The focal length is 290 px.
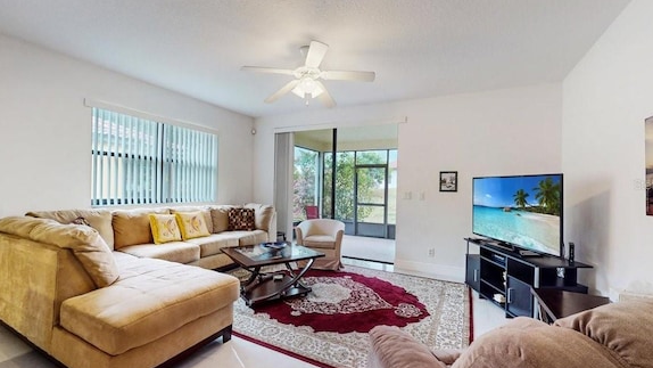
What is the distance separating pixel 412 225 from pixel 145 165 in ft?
13.0

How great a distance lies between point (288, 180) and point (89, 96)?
3197mm

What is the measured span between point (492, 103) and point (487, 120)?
9.1 inches

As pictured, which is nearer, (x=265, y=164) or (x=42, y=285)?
(x=42, y=285)

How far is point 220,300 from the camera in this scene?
7.01ft

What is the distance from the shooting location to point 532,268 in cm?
261

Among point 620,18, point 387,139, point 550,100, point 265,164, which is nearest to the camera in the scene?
point 620,18

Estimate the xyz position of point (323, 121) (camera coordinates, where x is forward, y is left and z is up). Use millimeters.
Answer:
(5113, 48, 1083)

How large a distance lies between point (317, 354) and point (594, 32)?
344 centimetres

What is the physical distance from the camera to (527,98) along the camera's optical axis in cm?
379

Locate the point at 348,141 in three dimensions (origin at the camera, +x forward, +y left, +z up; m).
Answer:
(7.91, -0.60, 1.13)

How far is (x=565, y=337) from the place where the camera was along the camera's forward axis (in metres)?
0.56

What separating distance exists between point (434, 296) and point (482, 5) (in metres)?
2.81

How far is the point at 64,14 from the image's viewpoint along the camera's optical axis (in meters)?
2.39

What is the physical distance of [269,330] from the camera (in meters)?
2.44

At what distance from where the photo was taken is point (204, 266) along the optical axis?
3.68 m

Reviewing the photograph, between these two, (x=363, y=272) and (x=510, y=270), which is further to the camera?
(x=363, y=272)

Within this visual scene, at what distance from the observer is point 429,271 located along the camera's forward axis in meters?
4.30

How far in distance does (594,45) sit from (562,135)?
1.22 meters

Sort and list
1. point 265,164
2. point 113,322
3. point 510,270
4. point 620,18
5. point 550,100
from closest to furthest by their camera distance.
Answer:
1. point 113,322
2. point 620,18
3. point 510,270
4. point 550,100
5. point 265,164

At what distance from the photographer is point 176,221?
12.8ft

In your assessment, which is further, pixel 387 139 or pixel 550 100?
pixel 387 139

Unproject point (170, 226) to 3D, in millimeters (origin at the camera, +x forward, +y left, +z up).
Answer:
(3739, 1984, -537)
